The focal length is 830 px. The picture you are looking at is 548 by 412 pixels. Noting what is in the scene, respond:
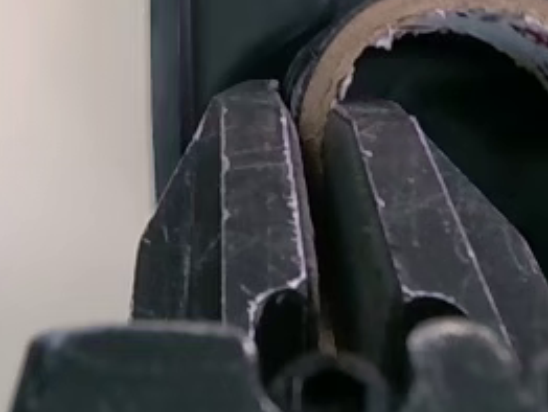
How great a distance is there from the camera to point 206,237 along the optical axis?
0.228ft

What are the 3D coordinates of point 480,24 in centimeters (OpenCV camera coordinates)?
(2.6, -2.4, 10.5)

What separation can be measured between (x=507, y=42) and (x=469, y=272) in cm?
5.2

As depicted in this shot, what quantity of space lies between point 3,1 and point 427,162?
9.2 cm

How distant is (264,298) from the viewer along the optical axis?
6.3 cm

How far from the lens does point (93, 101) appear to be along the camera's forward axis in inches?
5.57

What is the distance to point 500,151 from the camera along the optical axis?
0.112m

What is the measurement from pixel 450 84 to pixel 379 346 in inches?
2.24

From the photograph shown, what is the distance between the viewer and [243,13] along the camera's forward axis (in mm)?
118

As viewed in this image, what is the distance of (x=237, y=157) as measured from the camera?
0.077 metres

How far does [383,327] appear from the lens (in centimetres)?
6.4

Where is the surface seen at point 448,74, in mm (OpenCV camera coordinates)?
(24, -18, 112)

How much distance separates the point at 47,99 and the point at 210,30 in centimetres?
3.8

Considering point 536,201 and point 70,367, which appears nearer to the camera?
point 70,367

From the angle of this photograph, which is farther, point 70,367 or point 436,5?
point 436,5

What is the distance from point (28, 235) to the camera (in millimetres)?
138

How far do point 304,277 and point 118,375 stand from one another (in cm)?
1.9

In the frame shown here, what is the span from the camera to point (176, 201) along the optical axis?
0.251 ft

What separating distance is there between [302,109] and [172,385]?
5.0 centimetres

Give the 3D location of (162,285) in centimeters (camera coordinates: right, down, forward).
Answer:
(-0.9, 0.6, 6.9)
